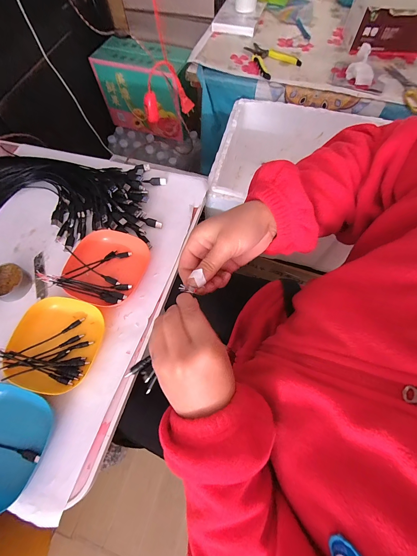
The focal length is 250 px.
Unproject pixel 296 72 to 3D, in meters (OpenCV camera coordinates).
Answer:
(0.233, -0.545, 0.665)

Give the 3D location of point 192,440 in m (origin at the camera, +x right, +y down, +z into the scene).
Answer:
(-0.014, 0.142, 0.219)

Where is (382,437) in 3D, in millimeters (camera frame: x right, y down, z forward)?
(110, 101, 159)

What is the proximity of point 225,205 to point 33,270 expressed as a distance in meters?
0.41

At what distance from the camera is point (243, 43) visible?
0.72 metres

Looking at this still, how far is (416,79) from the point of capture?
0.63 meters

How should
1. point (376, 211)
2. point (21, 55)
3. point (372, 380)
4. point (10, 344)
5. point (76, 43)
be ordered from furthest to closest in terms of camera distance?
point (76, 43) → point (21, 55) → point (10, 344) → point (376, 211) → point (372, 380)

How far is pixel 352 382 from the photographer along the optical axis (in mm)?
201

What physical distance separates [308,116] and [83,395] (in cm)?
80.5

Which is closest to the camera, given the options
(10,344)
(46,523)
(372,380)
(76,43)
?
(372,380)

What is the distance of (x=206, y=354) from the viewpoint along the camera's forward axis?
0.694 ft

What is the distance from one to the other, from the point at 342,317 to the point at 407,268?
0.214ft

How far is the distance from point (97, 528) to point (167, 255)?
803 mm

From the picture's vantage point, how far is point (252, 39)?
28.39 inches

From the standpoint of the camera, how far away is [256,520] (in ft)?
0.71

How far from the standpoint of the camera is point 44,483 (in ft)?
1.10

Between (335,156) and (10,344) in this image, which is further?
(10,344)

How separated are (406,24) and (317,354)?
88.9 centimetres

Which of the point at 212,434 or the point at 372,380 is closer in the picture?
the point at 372,380

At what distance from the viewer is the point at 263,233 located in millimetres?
271

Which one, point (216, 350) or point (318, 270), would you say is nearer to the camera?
point (216, 350)

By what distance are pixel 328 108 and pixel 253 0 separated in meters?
0.44

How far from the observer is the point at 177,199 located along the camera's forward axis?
52.1 cm
